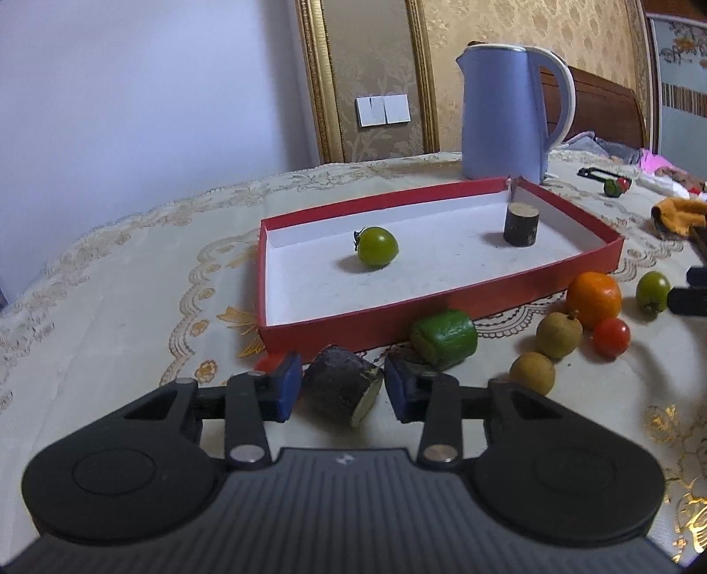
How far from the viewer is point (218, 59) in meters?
0.73

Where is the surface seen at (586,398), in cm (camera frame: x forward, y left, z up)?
(14.1, -13.6, -6.7)

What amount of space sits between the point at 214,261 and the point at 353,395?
268 millimetres

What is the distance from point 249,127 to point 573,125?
1.41 meters

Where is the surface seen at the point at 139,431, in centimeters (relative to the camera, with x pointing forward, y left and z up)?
(6.1, 4.9, -3.6)

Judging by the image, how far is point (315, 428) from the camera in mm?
159

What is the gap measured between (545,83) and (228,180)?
4.345ft

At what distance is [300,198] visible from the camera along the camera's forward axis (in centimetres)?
49.7

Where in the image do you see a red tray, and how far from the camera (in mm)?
[441,305], 195 mm

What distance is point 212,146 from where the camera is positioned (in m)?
0.84

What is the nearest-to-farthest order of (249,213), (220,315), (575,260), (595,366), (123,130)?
(595,366) → (575,260) → (220,315) → (249,213) → (123,130)

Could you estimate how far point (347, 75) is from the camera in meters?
0.81

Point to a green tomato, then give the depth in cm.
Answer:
(377, 246), 27.1 cm

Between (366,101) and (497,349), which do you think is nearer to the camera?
(497,349)

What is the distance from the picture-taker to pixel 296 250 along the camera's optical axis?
0.34m

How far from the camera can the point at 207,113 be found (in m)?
0.80

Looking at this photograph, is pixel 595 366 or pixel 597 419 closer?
pixel 597 419

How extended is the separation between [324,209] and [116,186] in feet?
2.60

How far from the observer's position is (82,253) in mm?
472
